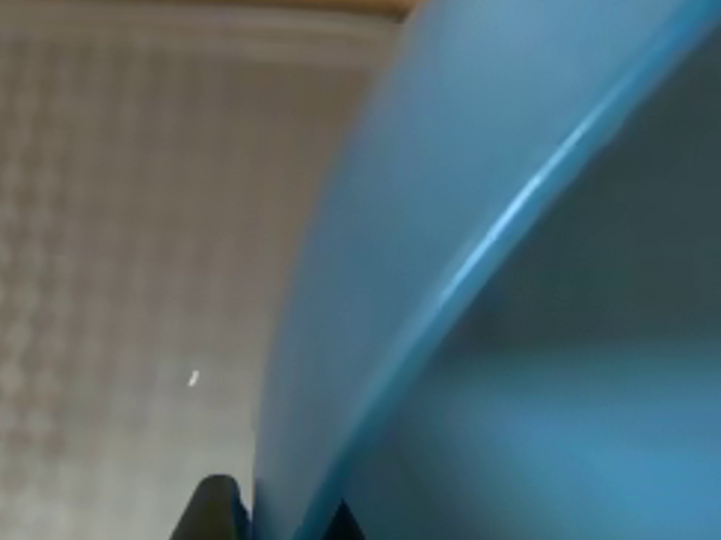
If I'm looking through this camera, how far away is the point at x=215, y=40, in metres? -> Looks like 0.410 metres.
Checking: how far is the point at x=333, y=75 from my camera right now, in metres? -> Somewhere near 0.401 metres.
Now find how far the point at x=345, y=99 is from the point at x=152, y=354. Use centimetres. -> My estimate is 13.5 centimetres.
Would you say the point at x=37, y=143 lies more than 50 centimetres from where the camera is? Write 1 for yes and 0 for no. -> 0
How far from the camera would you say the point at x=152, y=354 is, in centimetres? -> That's 40.7 centimetres.
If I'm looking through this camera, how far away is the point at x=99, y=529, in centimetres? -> I'd say 40.5 centimetres.
